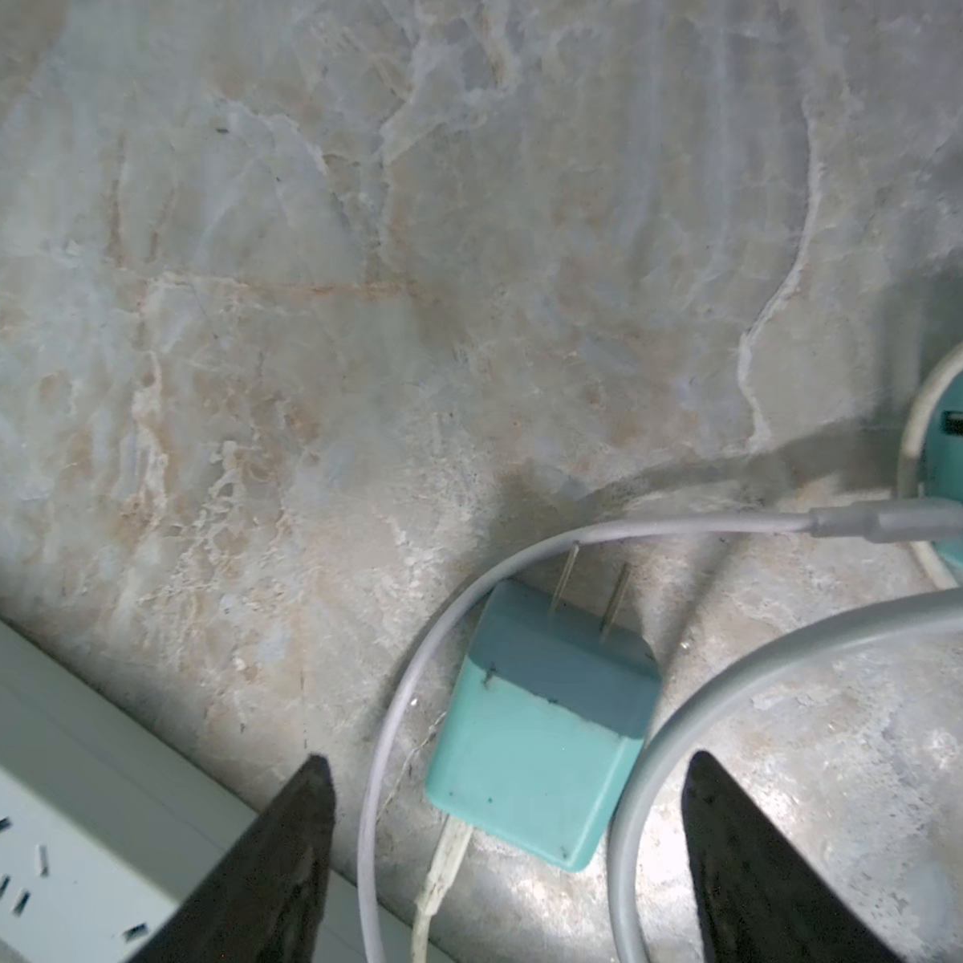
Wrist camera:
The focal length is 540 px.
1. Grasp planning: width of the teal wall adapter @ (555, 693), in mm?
Close to 42mm.
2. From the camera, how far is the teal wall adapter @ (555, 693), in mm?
119mm, roughly.
